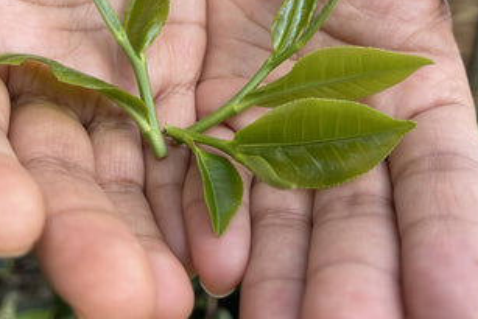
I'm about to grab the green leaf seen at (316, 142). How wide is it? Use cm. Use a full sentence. For the green leaf seen at (316, 142), the width is 2.0 centimeters.
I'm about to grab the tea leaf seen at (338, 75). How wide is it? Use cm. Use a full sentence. For the tea leaf seen at (338, 75), the width is 1.3 centimeters.
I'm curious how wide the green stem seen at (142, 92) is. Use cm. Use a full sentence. The green stem seen at (142, 92) is roughly 0.3 centimeters across.
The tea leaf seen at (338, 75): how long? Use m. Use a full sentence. The estimated length of the tea leaf seen at (338, 75) is 0.044 meters.
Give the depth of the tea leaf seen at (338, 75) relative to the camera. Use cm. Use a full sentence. The range from the camera to the tea leaf seen at (338, 75) is 26.6 centimeters.
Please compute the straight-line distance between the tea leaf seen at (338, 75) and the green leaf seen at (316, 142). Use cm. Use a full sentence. The green leaf seen at (316, 142) lies at a distance from the tea leaf seen at (338, 75) of about 2.1 centimeters.
